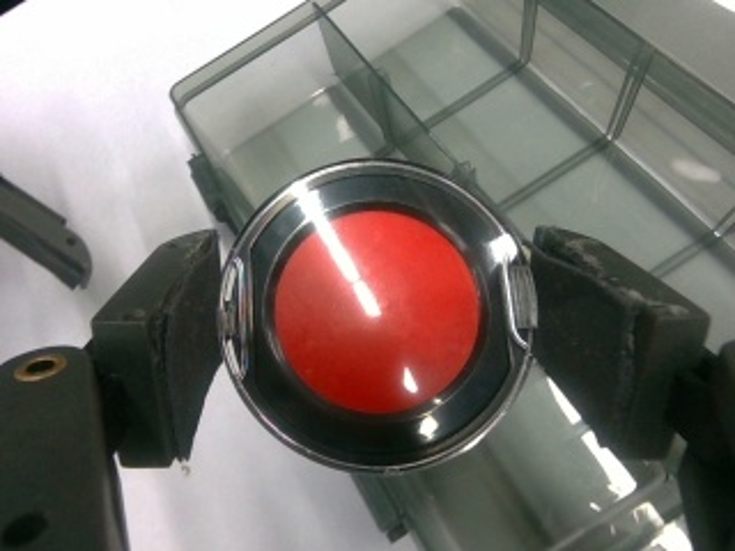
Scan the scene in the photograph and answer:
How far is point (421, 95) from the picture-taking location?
0.687ft

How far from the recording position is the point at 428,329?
86 millimetres

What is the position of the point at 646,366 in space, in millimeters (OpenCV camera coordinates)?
(38, 12, 70)

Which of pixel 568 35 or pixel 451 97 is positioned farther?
pixel 451 97

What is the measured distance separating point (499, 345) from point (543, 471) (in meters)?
0.082

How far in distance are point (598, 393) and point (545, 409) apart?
0.082 metres

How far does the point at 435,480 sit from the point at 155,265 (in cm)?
11.2

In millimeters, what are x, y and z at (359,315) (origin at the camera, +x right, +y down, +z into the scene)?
(-2, 7, 86)

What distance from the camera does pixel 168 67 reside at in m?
0.251

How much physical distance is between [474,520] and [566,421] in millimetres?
40

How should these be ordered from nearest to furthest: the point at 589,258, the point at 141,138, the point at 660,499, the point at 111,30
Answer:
the point at 589,258
the point at 660,499
the point at 141,138
the point at 111,30

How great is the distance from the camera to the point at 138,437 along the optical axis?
69 mm

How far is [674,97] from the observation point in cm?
15.3

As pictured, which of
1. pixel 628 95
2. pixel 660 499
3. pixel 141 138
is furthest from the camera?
pixel 141 138

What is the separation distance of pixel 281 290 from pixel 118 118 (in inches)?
8.25

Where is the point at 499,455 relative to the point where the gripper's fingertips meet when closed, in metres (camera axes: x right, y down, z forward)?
(0.037, 0.048, 0.040)

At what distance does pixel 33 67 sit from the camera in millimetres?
276

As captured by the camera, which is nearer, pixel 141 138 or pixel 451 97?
pixel 451 97

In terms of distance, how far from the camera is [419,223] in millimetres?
89

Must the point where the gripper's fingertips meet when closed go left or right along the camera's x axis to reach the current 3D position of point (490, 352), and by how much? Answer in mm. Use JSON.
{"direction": "right", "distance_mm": 19}

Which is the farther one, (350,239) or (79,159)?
(79,159)

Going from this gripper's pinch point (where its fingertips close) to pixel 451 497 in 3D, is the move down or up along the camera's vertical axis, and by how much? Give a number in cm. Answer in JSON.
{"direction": "down", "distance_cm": 6.0}

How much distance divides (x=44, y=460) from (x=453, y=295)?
0.063 m

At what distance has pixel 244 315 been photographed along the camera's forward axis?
0.283 feet

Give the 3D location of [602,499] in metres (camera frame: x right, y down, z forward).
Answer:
(0.066, 0.063, 0.143)

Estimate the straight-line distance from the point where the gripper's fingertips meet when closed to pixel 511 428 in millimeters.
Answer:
72

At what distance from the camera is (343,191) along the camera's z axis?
90 mm
